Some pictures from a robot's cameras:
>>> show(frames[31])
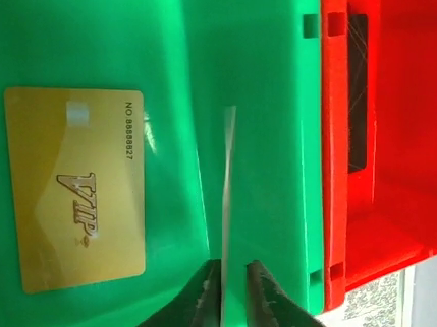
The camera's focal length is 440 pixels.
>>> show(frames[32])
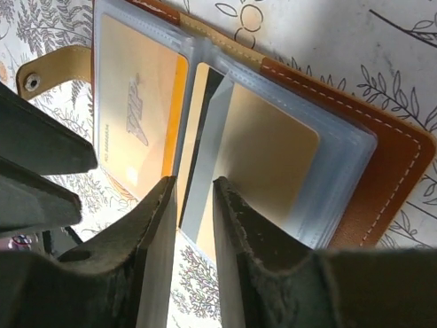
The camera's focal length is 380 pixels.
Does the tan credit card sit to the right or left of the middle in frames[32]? left
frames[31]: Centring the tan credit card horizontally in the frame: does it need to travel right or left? right
